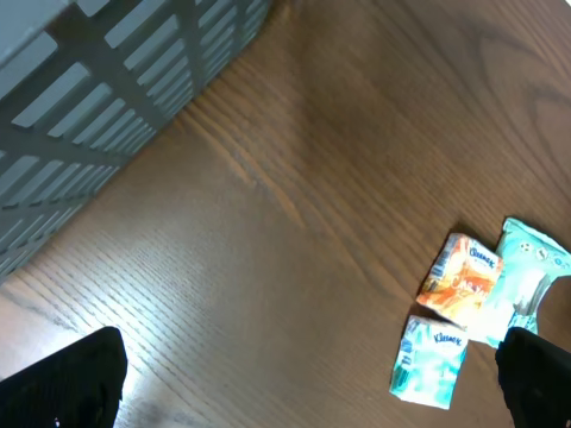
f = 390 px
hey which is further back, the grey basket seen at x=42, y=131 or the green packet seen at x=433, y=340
the green packet
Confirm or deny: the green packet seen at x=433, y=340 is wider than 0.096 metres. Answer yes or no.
no
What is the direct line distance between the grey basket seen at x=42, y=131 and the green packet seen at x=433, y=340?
12.7 inches
